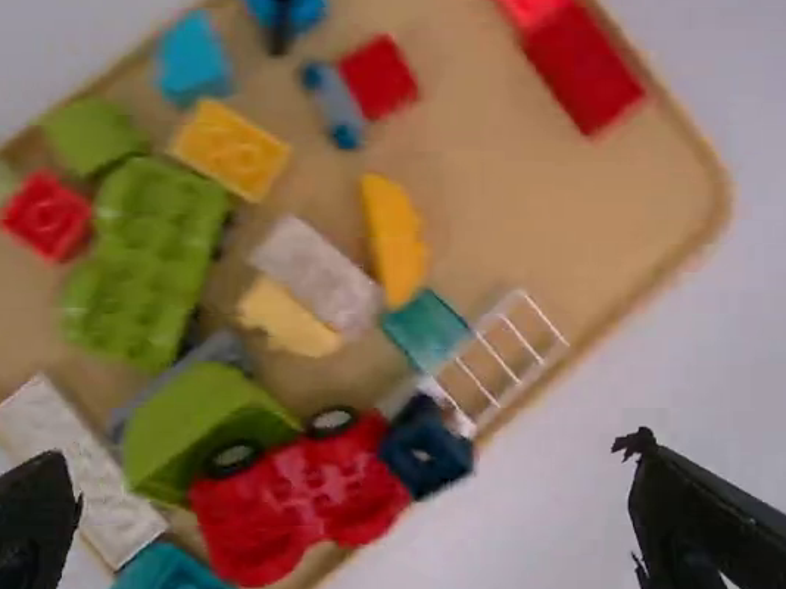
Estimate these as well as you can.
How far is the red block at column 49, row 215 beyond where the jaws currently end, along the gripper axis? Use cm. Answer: Approx. 18.2 cm
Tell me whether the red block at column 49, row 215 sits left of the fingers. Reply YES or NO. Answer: YES
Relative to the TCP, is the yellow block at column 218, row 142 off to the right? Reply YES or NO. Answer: NO
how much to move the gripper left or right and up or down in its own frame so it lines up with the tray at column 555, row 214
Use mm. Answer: 111 mm to the right; 37 mm down
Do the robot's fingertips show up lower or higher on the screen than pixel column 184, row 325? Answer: Lower
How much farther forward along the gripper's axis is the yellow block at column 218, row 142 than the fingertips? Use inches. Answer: Approx. 8.0 in
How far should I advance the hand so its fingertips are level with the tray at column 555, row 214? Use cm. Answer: Approx. 22.6 cm
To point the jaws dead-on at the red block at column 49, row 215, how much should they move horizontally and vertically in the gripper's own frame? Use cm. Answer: 14.2 cm to the left; 2.1 cm down
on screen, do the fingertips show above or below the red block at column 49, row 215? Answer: Below
